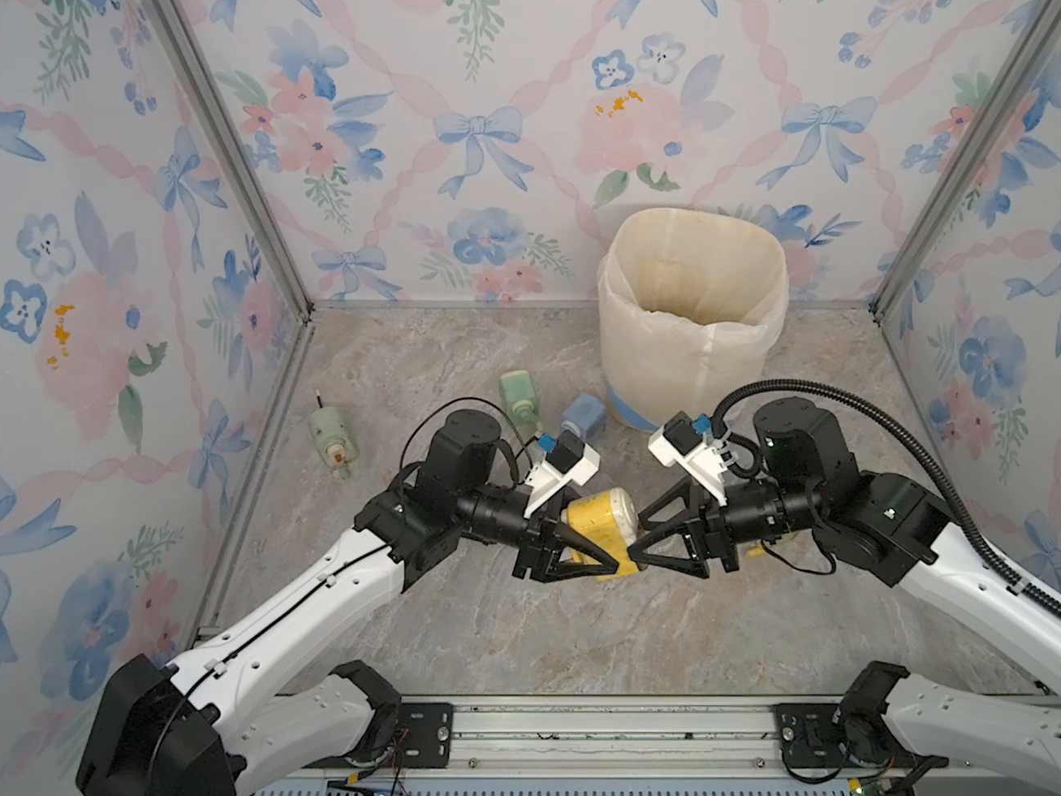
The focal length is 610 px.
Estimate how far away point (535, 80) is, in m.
0.924
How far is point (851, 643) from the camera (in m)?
0.832
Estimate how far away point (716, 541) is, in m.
0.564
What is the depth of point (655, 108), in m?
0.950
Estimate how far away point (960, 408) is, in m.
1.042
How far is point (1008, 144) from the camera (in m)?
0.932
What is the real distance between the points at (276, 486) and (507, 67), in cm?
75.0
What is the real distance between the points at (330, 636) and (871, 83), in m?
1.019
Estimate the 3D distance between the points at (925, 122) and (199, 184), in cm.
113.8
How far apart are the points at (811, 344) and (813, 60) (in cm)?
50.7
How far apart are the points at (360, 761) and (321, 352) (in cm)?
69.5
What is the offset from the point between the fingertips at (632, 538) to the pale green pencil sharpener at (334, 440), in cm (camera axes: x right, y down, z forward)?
-42.7, -6.6, 30.7
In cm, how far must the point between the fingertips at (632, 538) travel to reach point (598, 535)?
4.6
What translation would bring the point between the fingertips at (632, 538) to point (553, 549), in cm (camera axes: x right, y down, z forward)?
-8.3, 0.0, -3.7
